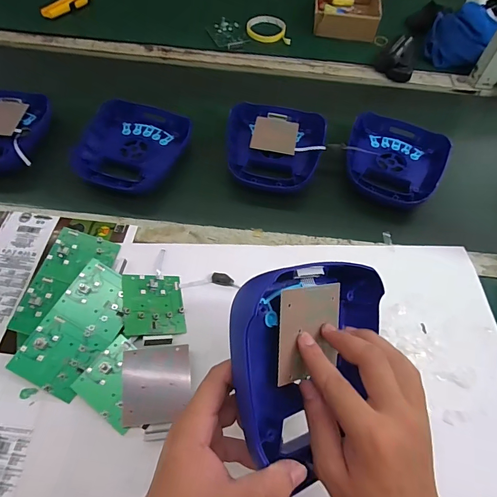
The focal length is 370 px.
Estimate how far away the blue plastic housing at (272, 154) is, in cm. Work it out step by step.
Opposite edges: (226, 147), (325, 147)
Physical size: about 16.8 cm
Size in the image = 325 - 226 = 99 px
Distance from the camera = focal length * physical size / size in the image = 370 * 16.8 / 99 = 62.8 cm
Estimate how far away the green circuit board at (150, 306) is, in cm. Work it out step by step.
Opposite edges: (122, 305), (183, 305)
Physical size: about 7.6 cm
Size in the image = 183 - 122 = 61 px
Distance from the camera = focal length * physical size / size in the image = 370 * 7.6 / 61 = 46.1 cm
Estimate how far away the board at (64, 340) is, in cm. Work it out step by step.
Opposite edges: (116, 272), (35, 385)
Physical size: about 16.5 cm
Size in the image = sqrt((116 - 35)^2 + (385 - 272)^2) = 139 px
Distance from the camera = focal length * physical size / size in the image = 370 * 16.5 / 139 = 43.9 cm
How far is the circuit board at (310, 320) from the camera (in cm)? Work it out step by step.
Opposite edges: (308, 285), (305, 378)
Physical size: about 8.0 cm
Size in the image = sqrt((308 - 305)^2 + (378 - 285)^2) = 93 px
Distance from the camera = focal length * physical size / size in the image = 370 * 8.0 / 93 = 31.8 cm
